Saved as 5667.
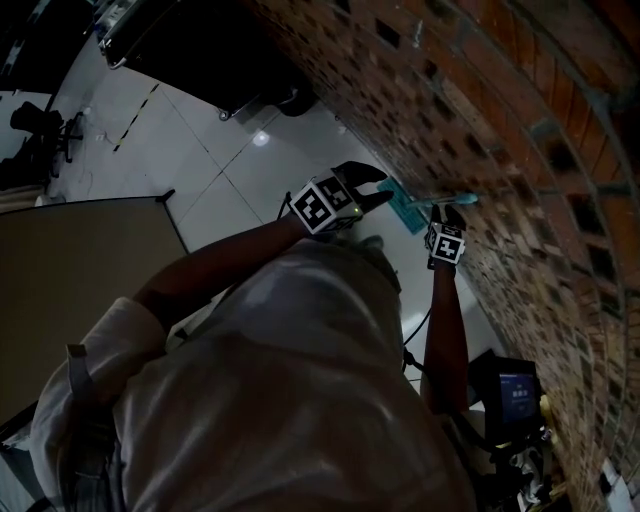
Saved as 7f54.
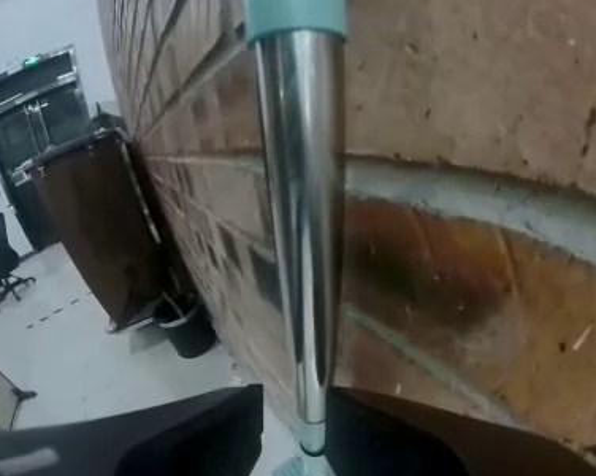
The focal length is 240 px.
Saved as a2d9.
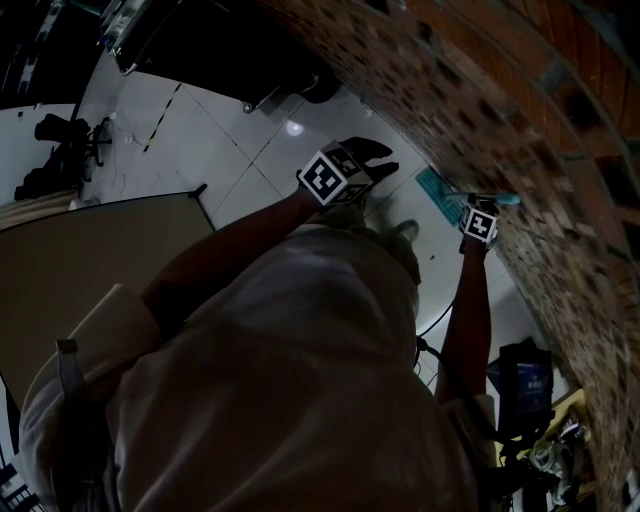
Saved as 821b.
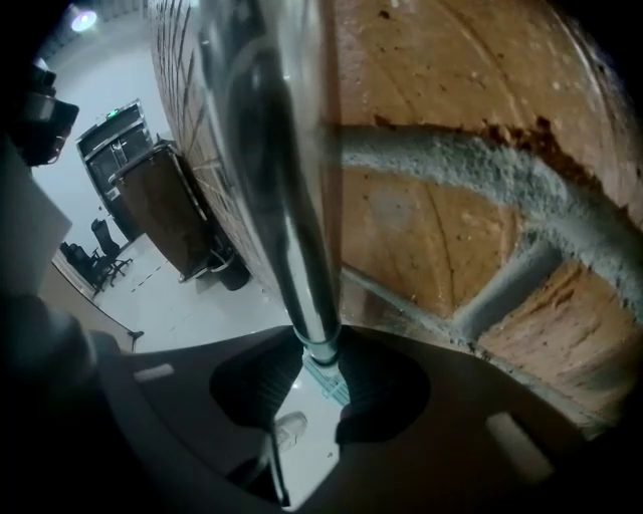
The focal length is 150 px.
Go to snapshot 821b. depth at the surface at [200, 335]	867 mm.
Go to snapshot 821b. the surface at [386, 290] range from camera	67 mm.
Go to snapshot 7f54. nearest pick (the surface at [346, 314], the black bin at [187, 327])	The surface at [346, 314].
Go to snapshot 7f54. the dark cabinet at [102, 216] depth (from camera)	859 mm.
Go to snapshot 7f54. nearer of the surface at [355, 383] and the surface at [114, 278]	The surface at [355, 383].
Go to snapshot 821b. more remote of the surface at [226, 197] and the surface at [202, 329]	The surface at [202, 329].
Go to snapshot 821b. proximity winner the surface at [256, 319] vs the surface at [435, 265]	The surface at [435, 265].
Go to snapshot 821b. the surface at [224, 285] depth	1043 mm.
